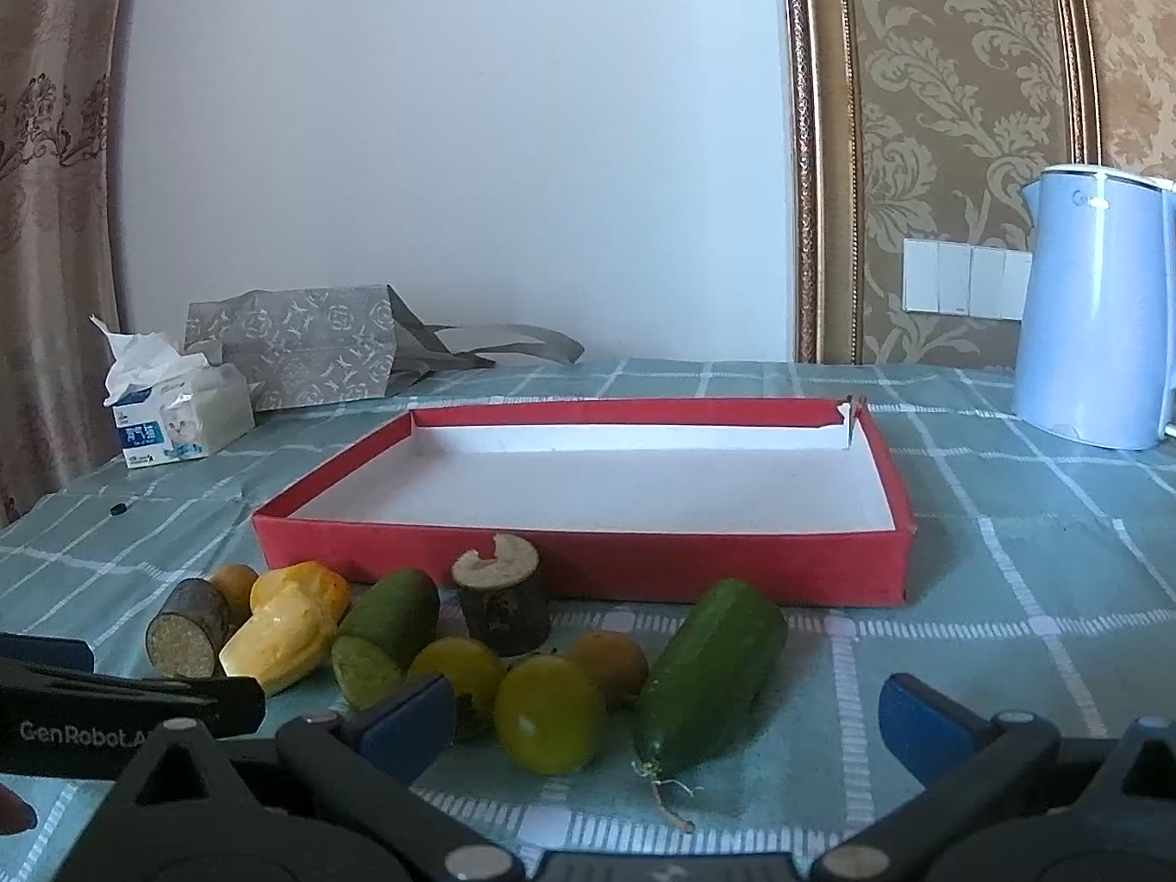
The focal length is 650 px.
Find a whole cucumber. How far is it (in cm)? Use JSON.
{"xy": [717, 661], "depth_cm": 19.3}
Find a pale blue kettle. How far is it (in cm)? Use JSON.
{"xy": [1100, 365], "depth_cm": 42.4}
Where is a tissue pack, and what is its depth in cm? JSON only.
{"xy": [185, 416], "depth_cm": 47.4}
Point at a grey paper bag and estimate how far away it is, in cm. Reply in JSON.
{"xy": [343, 342], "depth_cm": 58.4}
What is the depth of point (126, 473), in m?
0.479
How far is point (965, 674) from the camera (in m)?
0.216
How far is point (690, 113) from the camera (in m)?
0.726
